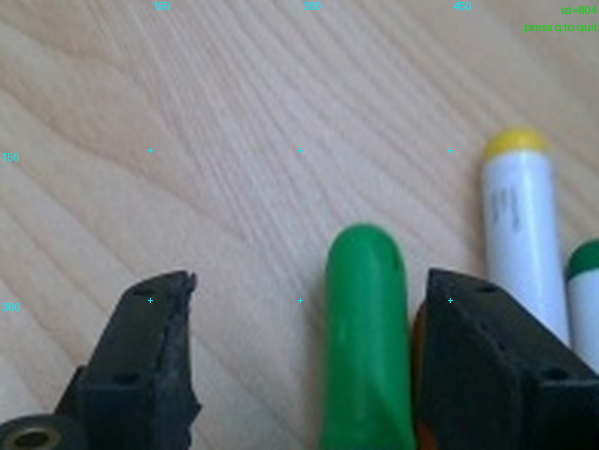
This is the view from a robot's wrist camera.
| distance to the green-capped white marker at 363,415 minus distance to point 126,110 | -3.9 cm |
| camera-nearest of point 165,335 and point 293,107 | point 165,335 |
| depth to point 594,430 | 7.0 cm |
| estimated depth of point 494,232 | 14.6 cm |
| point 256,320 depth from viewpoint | 13.7 cm |
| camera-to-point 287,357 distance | 13.5 cm |
